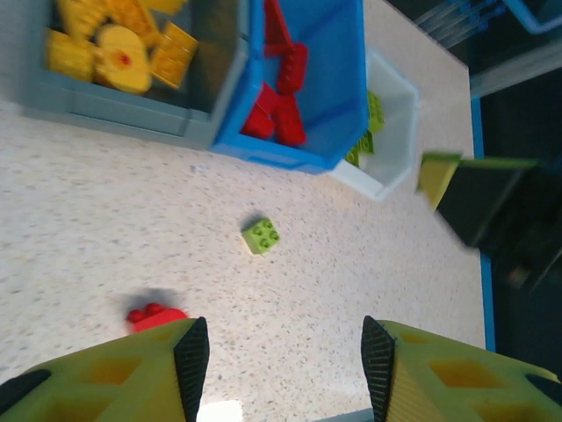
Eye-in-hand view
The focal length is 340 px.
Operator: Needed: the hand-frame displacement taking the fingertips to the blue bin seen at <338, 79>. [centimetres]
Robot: right by 6.1, up by 2.7, forward by 37.1
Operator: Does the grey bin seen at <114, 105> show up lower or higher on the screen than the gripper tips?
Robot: higher
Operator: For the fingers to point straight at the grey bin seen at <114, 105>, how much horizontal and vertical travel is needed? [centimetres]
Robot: left by 14.1, up by 2.3
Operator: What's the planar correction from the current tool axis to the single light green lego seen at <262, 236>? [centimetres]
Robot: left by 2.7, down by 12.9
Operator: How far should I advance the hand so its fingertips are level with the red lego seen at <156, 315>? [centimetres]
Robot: 15.5
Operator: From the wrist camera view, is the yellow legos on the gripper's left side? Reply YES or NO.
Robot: YES
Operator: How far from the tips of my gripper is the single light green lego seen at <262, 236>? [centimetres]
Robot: 29.5
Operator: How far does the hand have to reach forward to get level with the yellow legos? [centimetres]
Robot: 26.5
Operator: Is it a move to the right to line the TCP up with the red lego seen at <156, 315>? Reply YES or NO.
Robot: NO
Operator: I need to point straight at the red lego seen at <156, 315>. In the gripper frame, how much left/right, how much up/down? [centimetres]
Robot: left by 11.3, down by 14.4
